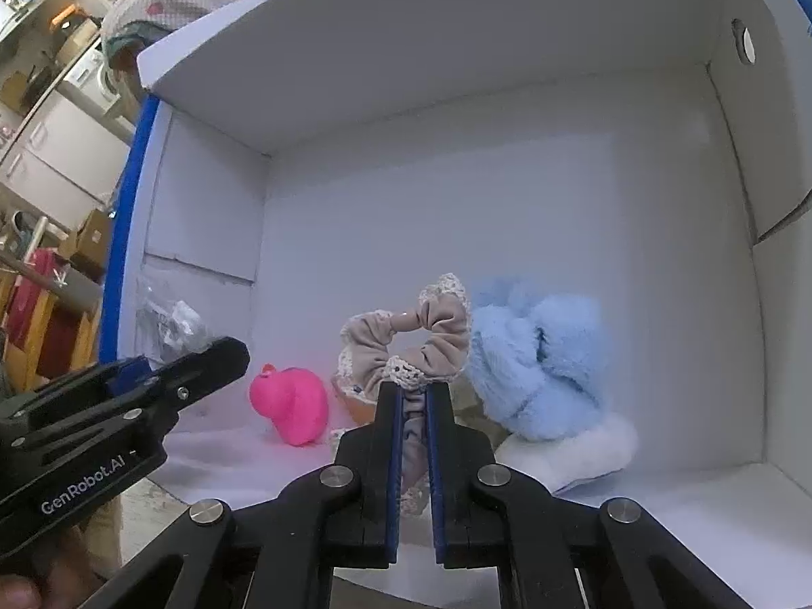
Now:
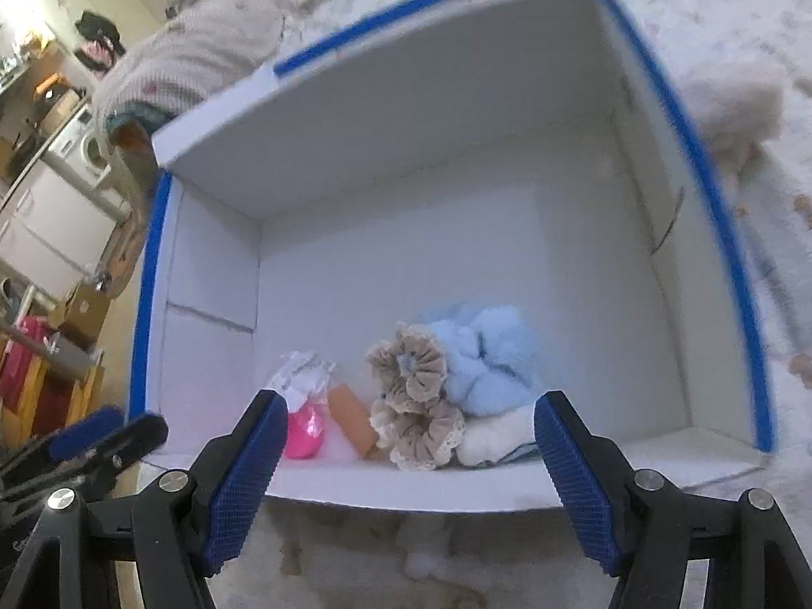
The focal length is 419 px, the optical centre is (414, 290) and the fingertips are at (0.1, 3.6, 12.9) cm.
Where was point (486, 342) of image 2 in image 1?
[547, 344]
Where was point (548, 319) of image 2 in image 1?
[614, 315]
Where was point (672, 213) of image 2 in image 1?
[803, 191]
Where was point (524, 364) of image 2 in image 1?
[593, 379]
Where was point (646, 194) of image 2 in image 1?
[748, 168]
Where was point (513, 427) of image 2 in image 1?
[570, 458]
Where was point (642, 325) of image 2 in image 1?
[730, 333]
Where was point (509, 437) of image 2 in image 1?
[564, 470]
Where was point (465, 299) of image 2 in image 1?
[513, 276]
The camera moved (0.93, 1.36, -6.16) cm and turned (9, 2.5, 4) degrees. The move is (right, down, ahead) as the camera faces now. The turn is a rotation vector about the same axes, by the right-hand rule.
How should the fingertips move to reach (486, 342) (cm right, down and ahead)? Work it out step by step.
In image 1: (547, 344)
Lens distortion: small
Without the rotation = (547, 344) rotated by (-9, -2.5, -4) degrees = (537, 403)
Parallax in y = 403 − 342 = 61 px
Pixels from centre = 403 − 290 = 113 px
Depth = (focal length × move down − pixels from centre × move ahead) ÷ parallax = (419 × 1.36 − 113 × (-6.16)) ÷ 61 = (569.84 − (-696.08)) ÷ 61 = 1265.92 ÷ 61 = 20.8 cm
Right of the camera = (x − centre x) × depth ÷ focal length = (486 − 414) × 20.8 ÷ 419 = 3.6 cm
Down from the camera = (y − centre y) × depth ÷ focal length = (342 − 290) × 20.8 ÷ 419 = 2.6 cm
From the fingertips = (right, down, depth) − fingertips = (3.6, 2.6, 20.8) − (0.1, 3.6, 12.9) = (3.5, -1.0, 7.9) cm
Would closing now pinch that exact spot? no
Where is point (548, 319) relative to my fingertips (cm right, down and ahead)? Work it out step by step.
In image 1: (614, 315)
Lens distortion: too large to triangulate
Estimated depth ≈ 24.3 cm
Right of the camera ≈ 8.1 cm
Down from the camera ≈ 1.7 cm
From the fingertips = (right, down, depth) − fingertips = (8.1, 1.7, 24.3) − (0.1, 3.6, 12.9) = (8.0, -1.9, 11.4) cm
Would closing now pinch that exact spot? no
